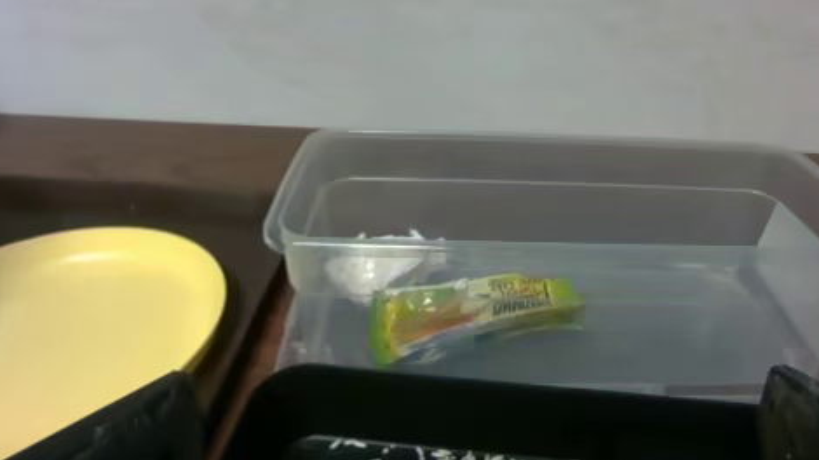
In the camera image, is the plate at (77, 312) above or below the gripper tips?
The plate at (77, 312) appears above the gripper tips in the camera image.
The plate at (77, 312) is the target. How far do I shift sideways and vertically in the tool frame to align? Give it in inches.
In the gripper frame, pointing the fingers straight at the plate at (77, 312) calls for a shift of 9.4 in left and 4.9 in down.
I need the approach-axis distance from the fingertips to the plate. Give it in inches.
The forward distance from the fingertips along the gripper's axis to the plate is 8.3 in.
